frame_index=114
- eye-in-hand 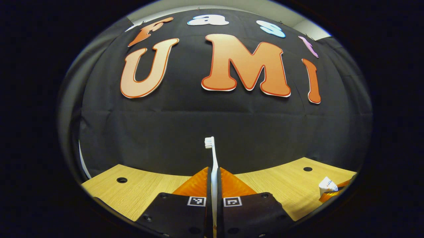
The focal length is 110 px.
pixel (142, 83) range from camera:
0.343 m
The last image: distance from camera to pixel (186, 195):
0.068 m
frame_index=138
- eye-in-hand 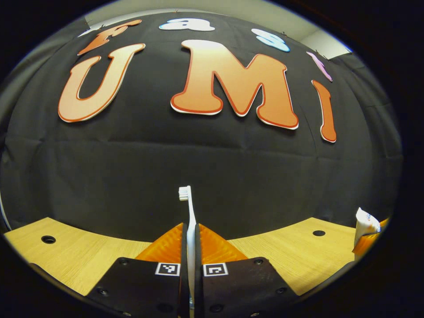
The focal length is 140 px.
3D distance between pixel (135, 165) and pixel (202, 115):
0.208 m
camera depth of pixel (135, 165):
0.293 m
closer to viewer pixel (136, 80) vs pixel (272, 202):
Pixel (136, 80)
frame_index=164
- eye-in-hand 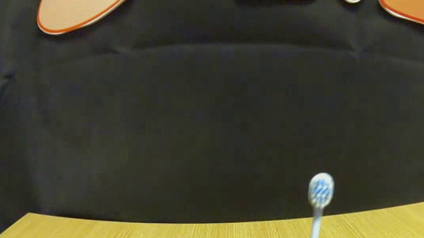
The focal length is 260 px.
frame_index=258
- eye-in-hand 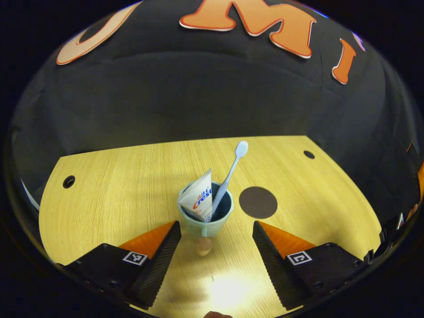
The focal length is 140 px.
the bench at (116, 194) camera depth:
0.285 m
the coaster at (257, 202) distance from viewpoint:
0.317 m
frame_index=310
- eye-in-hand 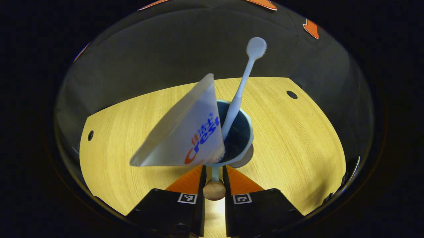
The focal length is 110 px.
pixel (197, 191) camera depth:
0.069 m
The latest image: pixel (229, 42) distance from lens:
0.195 m
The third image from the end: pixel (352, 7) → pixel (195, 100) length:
0.286 m
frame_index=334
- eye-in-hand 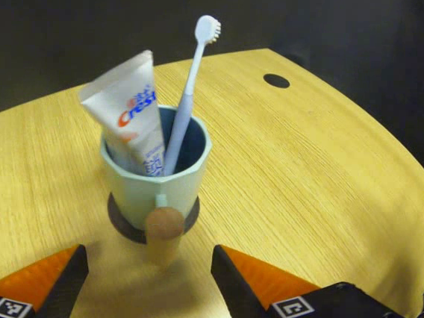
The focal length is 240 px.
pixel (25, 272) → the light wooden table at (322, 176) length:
0.320 m
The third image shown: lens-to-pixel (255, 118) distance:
0.368 m
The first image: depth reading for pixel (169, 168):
0.395 m
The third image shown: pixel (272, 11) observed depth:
0.333 m
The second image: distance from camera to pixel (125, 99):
0.274 m
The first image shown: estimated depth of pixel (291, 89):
0.365 m
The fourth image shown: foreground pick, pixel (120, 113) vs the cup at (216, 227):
The cup at (216, 227)
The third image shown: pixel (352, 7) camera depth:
0.313 m
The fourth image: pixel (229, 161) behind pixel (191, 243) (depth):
0.207 m
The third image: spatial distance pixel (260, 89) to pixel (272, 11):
0.133 m
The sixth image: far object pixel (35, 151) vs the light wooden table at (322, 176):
The light wooden table at (322, 176)
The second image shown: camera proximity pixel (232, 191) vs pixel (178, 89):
Pixel (178, 89)
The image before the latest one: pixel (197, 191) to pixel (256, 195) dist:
0.047 m
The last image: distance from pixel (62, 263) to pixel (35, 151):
0.202 m
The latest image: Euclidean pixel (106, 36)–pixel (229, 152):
0.240 m
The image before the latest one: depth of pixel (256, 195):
0.056 m
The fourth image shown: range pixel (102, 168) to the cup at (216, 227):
0.384 m
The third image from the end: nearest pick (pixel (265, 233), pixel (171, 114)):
Pixel (265, 233)
